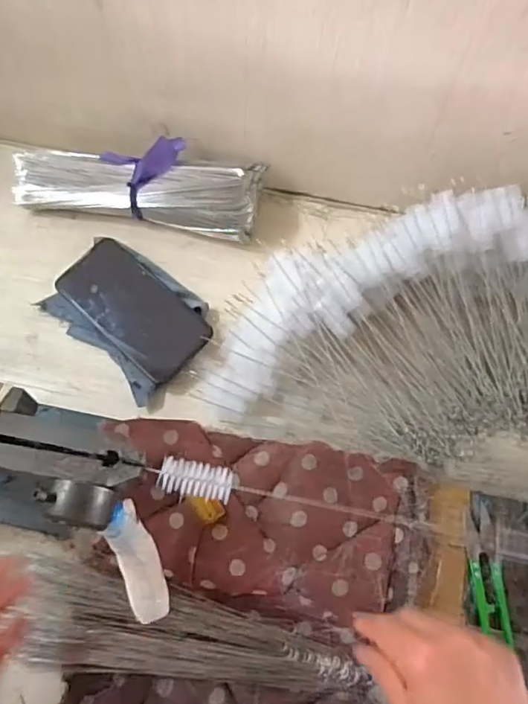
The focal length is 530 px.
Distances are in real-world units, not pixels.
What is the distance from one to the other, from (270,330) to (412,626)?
0.857ft

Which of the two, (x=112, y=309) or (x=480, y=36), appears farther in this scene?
(x=112, y=309)

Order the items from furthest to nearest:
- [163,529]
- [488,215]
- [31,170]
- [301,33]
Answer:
[31,170] → [488,215] → [301,33] → [163,529]

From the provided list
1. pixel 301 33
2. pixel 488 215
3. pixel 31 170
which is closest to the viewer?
pixel 301 33

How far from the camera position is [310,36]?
1.479 feet

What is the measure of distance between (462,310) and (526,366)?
0.079m

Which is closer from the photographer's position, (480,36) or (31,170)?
(480,36)

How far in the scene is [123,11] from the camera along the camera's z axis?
465mm

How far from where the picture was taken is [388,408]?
1.613 ft

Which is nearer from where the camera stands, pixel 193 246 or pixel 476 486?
pixel 476 486

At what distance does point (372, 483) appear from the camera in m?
0.420

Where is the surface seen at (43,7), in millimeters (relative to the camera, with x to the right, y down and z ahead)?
(-198, -309, 471)

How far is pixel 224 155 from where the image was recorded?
584 mm

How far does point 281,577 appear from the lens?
1.295 ft

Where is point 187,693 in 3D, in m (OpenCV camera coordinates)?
(-0.057, 0.257, 0.396)

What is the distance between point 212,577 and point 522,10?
1.619 feet

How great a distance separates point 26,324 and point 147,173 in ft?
0.649

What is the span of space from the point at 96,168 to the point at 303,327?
0.284m

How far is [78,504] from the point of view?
307mm

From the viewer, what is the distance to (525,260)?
50.6 cm

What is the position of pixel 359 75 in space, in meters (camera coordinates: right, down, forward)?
(0.086, -0.250, 0.476)

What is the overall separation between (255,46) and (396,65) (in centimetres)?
12.6

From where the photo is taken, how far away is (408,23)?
426 millimetres
